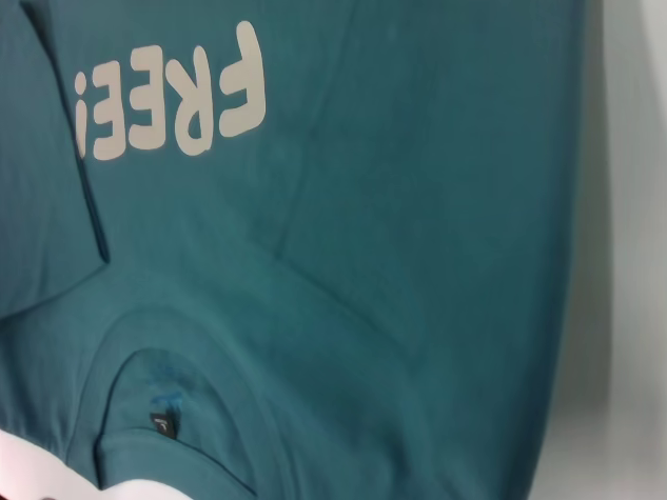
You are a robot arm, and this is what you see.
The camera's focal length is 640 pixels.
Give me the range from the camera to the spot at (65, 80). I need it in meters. Somewhere near 0.400 meters.
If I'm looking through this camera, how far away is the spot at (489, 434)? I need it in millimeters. Its depth is about 227 millimeters.
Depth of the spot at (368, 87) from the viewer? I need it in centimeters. Roughly 24.7 centimeters from the viewpoint.
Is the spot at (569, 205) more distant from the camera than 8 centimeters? Yes.
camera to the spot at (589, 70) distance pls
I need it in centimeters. Roughly 19.8 centimeters.
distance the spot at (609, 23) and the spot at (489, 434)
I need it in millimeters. I'd say 141 millimeters.
